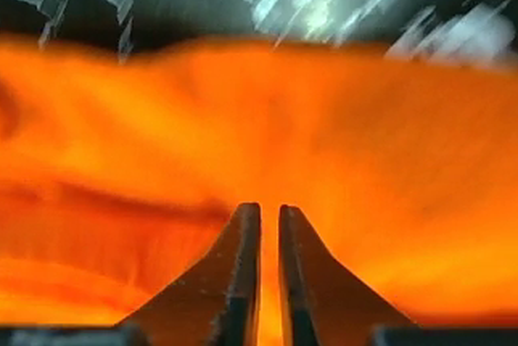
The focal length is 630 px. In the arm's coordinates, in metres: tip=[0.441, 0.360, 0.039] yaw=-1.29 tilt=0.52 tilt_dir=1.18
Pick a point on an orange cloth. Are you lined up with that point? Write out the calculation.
Orange cloth: pixel (49, 182)
Going straight down, the gripper lands at: (294, 181)
Gap right in the picture ≈ -0.079 m
Gap up in the picture ≈ -0.019 m
Picture right, in the arm's axes = (cos(yaw), sin(yaw)) = (cos(-1.29), sin(-1.29)) = (0.277, -0.961)
Picture up, in the arm's axes = (-sin(yaw), cos(yaw)) = (0.961, 0.277)
Move = gap right * picture right + gap up * picture up = -0.079 * (0.277, -0.961) + (-0.019) * (0.961, 0.277) = (-0.040, 0.071) m
Target = tip + move = (0.441, 0.360) + (-0.040, 0.071) = (0.401, 0.431) m
Length of the move = sqrt((-0.040)^2 + 0.071^2) = 0.081 m
Lined up (within 0.02 m)? 0.081 >= 0.02, so no
